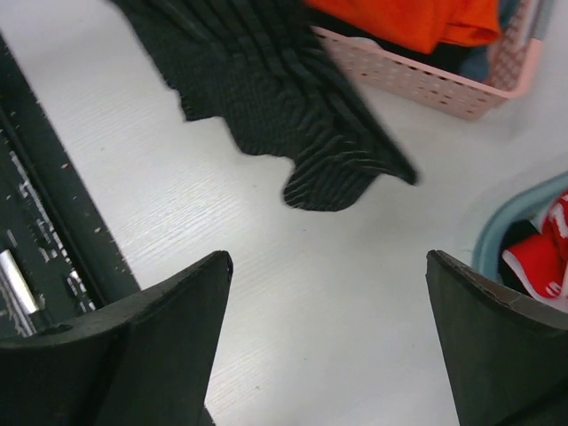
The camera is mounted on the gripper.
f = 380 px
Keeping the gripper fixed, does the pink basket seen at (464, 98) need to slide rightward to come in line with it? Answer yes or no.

no

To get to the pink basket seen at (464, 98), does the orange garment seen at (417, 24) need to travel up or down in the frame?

down

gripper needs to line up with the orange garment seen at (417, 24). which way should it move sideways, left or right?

right

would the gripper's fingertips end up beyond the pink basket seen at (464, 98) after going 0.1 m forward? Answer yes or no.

no

